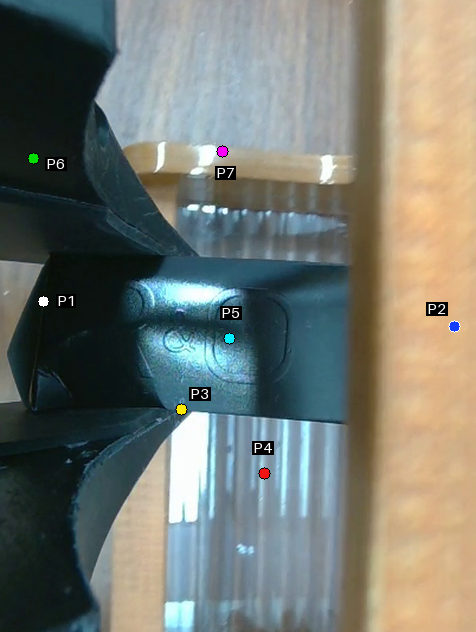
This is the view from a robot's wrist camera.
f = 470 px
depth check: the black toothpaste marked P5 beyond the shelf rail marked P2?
yes
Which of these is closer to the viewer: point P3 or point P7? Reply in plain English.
Of point P3 and point P7, the one in front from the camera's view is point P3.
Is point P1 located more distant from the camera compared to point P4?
no
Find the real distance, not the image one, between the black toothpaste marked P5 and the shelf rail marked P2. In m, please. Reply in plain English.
The segment joining the black toothpaste marked P5 and the shelf rail marked P2 has a length of 0.065 m.
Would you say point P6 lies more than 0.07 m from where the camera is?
no
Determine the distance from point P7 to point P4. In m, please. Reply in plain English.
The Euclidean distance from point P7 to point P4 measures 0.132 m.
